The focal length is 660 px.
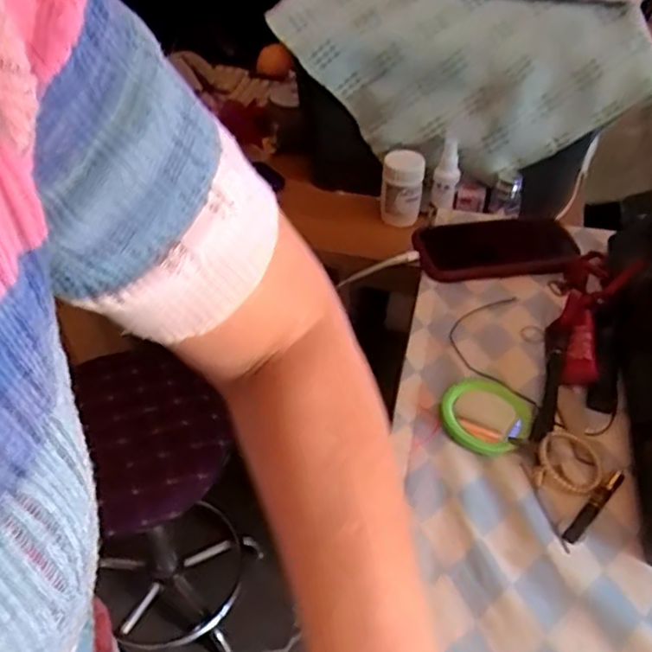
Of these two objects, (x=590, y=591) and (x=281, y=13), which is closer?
(x=590, y=591)

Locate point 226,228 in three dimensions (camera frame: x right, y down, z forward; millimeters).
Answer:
(-39, -38, 259)

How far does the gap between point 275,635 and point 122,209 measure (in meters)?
1.168

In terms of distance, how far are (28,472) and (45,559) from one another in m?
0.022

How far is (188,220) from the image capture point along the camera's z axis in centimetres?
24.4

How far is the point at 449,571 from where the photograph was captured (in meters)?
0.418

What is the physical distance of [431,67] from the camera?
2.801ft

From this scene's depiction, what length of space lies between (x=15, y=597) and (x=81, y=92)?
5.76 inches

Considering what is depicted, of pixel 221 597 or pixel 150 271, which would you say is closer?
pixel 150 271

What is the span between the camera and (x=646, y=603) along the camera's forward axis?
1.332 feet

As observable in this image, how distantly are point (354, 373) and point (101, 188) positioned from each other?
15.1 centimetres

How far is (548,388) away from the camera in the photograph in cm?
54.4

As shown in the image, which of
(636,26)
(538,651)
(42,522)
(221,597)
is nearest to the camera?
(42,522)

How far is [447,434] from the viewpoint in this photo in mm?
499

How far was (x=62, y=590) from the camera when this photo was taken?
6.63 inches

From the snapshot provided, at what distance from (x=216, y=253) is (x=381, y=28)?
73.1 cm

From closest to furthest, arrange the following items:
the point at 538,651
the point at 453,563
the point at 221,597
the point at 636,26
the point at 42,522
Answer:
the point at 42,522 → the point at 538,651 → the point at 453,563 → the point at 636,26 → the point at 221,597

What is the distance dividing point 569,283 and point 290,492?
17.31 inches

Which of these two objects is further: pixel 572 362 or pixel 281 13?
pixel 281 13

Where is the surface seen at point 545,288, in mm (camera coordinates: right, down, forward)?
(211, -36, 641)

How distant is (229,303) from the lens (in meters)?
0.270

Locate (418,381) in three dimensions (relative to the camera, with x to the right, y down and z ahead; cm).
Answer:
(7.6, 4.6, 54.3)

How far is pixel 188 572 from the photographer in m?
1.240
